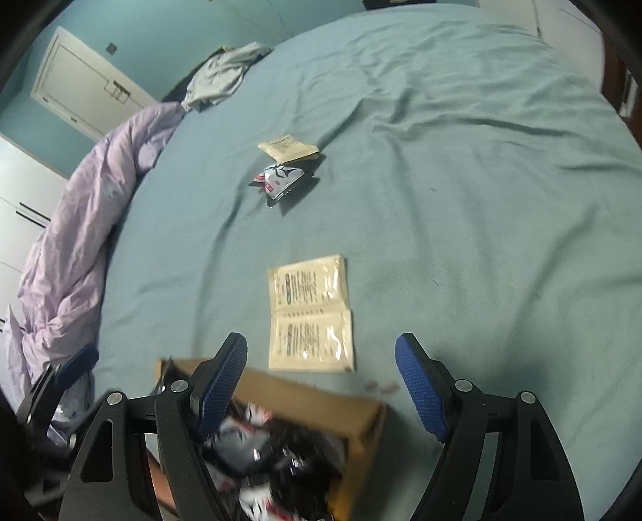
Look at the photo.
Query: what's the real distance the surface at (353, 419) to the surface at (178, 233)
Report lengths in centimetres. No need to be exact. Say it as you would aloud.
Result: Thirty-eight centimetres
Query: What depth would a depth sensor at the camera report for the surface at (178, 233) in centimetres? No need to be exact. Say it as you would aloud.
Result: Thirty-six centimetres
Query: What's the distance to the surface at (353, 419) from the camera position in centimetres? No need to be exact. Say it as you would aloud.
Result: Eleven centimetres
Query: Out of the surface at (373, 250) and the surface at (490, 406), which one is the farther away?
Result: The surface at (373, 250)
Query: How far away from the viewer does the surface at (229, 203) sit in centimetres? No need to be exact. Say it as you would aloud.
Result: Thirty-two centimetres
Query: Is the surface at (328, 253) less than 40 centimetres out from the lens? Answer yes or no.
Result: Yes
